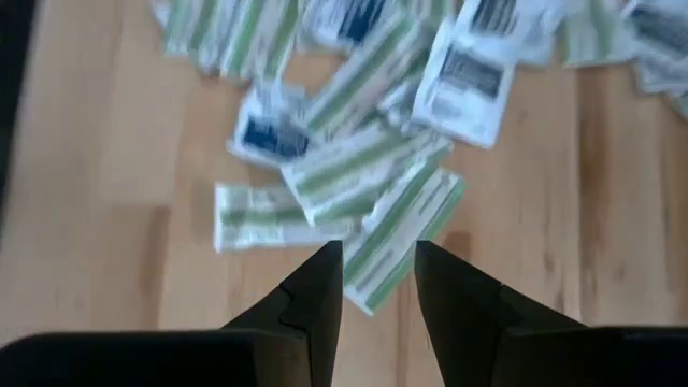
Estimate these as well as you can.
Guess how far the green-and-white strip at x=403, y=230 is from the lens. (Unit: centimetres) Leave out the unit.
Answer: 18.8
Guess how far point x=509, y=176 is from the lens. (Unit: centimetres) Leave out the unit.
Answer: 19.1
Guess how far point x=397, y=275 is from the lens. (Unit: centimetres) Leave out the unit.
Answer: 18.6
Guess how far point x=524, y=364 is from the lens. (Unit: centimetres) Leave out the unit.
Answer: 5.1
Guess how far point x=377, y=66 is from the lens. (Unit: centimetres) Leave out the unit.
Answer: 19.9
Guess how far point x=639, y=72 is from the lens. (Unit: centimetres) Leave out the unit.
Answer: 19.1
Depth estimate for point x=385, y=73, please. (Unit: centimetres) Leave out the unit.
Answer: 19.7
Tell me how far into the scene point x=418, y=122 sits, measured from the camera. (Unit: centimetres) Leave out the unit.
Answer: 19.3
